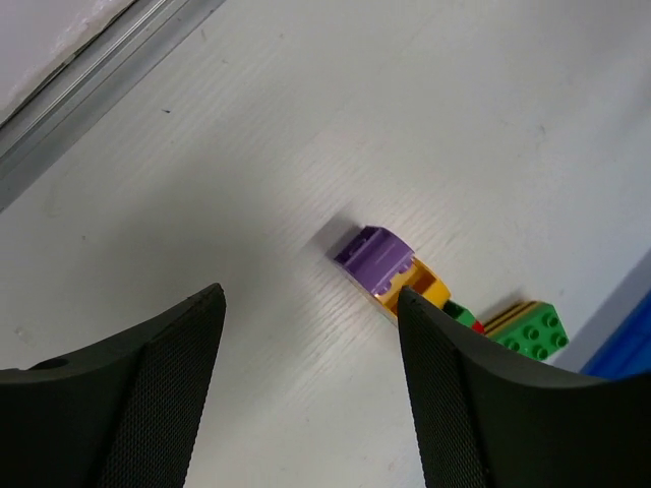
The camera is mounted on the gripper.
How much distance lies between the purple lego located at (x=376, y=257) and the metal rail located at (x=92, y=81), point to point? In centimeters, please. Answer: 19.3
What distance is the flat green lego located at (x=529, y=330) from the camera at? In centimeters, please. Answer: 25.9
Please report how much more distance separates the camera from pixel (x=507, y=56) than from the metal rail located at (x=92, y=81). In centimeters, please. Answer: 4.3
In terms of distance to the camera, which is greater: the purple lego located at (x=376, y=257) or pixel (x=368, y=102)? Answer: pixel (x=368, y=102)
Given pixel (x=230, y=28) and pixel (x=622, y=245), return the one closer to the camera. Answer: pixel (x=230, y=28)
